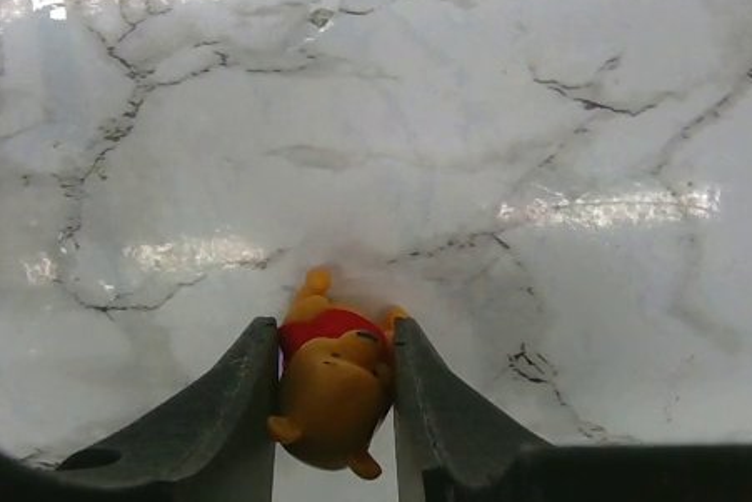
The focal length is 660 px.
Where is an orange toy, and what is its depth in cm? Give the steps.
Location: (335, 387)
Edge pixels: (320, 467), (345, 305)
Span in the image = √((345 − 320)² + (467 − 305)²) = 164 px
Actual span ≈ 3.5 cm
Depth = focal length × actual span ÷ span in the image = 660 × 3.5 ÷ 164 = 14.1 cm
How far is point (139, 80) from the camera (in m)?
0.151
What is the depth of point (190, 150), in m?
0.156
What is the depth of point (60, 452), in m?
0.184
